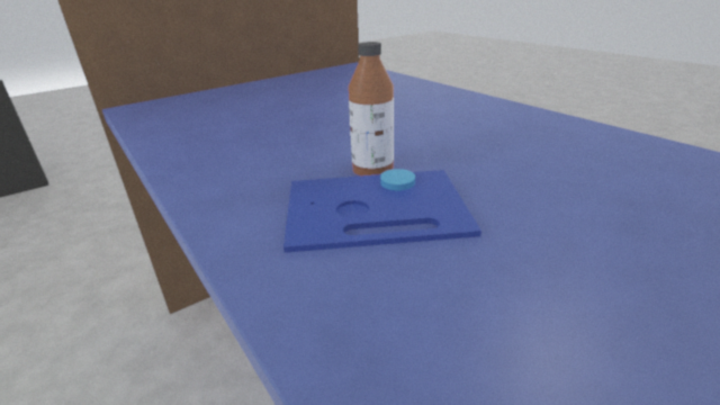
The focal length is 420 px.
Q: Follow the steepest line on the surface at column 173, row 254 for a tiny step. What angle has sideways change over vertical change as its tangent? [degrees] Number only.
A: 0
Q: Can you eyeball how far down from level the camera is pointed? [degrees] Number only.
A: 30
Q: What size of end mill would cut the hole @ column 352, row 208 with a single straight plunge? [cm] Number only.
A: 4.1
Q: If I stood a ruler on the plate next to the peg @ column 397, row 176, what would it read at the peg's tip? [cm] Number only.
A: 0.9
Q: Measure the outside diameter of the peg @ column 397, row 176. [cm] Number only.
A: 4.6
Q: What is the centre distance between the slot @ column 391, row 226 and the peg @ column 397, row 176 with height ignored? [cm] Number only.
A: 10.9
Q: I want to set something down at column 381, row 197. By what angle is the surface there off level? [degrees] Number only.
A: 0
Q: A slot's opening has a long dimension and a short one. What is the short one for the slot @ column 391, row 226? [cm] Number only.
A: 2.4
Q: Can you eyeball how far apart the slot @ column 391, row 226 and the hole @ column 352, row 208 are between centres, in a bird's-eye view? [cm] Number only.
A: 6.1
